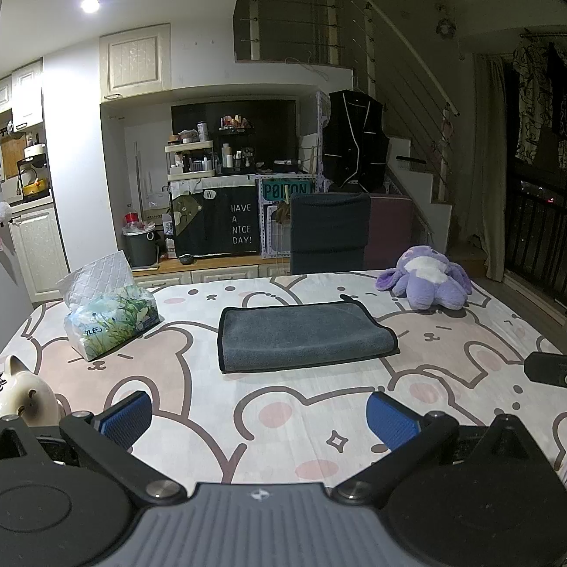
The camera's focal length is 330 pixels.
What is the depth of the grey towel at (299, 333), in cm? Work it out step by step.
True size ≈ 29.8 cm
Endpoints: (217, 342), (380, 325)
Apparent size = sqrt((380 - 217)^2 + (342 - 325)^2) = 164 px
Distance from the camera = focal length * true size / apparent size = 330 * 29.8 / 164 = 60.0 cm
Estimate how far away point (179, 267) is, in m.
2.27
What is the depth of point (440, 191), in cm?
217.5
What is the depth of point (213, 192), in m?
2.11
